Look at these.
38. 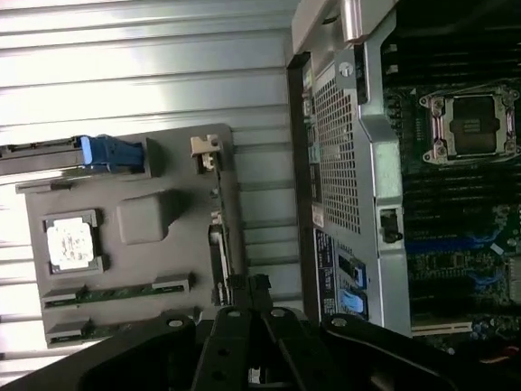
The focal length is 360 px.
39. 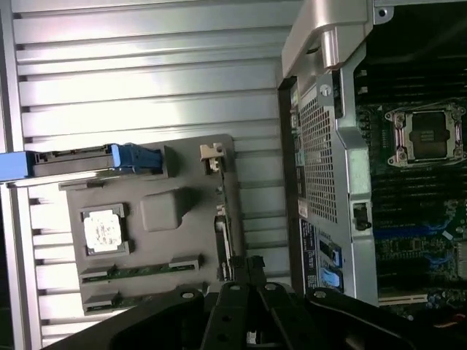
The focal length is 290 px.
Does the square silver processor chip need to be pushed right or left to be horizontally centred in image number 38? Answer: Right.
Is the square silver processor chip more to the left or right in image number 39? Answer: Left.
